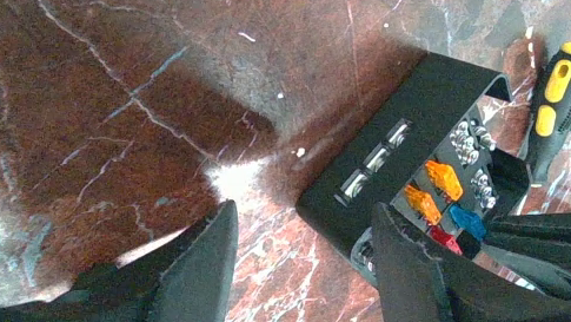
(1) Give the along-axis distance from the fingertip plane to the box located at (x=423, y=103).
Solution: 1.6 inches
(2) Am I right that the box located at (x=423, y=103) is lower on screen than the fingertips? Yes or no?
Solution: No
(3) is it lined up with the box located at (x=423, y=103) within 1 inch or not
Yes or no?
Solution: No
